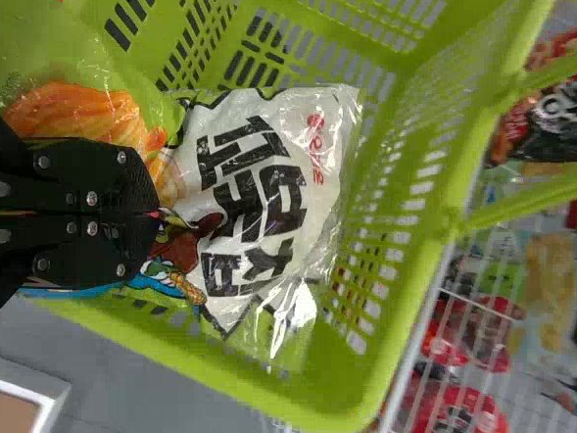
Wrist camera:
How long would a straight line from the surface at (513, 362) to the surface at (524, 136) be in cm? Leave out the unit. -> 24.9
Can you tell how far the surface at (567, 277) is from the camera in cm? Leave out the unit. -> 39.5
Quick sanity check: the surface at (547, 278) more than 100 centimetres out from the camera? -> no
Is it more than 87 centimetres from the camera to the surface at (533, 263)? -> no
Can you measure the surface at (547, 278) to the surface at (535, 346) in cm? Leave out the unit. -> 7.3
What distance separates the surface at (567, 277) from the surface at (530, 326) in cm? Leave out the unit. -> 6.6
